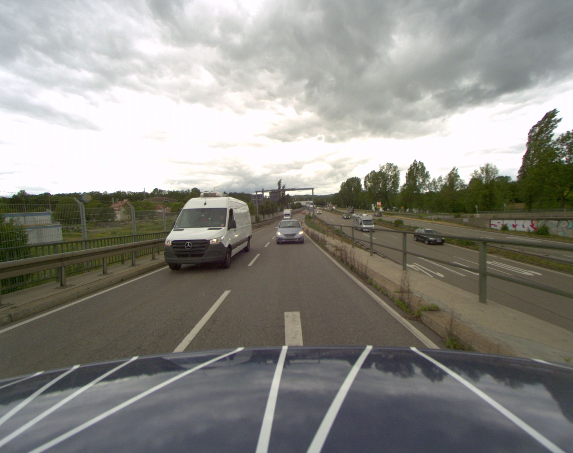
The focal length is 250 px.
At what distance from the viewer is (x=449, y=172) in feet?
245

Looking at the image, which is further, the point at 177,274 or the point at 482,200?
the point at 482,200

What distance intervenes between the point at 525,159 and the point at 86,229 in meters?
70.8

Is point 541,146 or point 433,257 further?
point 541,146

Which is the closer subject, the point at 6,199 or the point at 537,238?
the point at 6,199

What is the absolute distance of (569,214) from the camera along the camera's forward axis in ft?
120

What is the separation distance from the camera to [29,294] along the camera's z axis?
5827 mm

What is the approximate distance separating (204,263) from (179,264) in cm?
74

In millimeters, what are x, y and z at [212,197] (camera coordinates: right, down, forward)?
(-2889, -1150, 9708)

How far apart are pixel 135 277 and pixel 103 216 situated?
258 centimetres

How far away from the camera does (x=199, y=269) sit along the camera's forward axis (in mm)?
9070

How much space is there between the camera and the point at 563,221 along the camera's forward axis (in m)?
31.4

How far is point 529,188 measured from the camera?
145ft

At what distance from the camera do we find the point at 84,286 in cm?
641

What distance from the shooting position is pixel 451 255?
23.3m

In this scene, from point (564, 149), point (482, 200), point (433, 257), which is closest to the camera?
point (433, 257)

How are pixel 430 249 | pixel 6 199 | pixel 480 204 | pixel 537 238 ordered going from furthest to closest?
pixel 480 204 > pixel 537 238 > pixel 430 249 > pixel 6 199

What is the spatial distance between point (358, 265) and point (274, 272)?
2.65 meters

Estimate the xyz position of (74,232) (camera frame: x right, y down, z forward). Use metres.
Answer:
(-6.16, 0.16, 7.22)

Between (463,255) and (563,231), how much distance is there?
2049cm

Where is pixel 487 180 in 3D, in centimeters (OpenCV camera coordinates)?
(4904, -1120, 6102)

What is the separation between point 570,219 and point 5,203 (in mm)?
47832

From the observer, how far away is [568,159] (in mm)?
37439
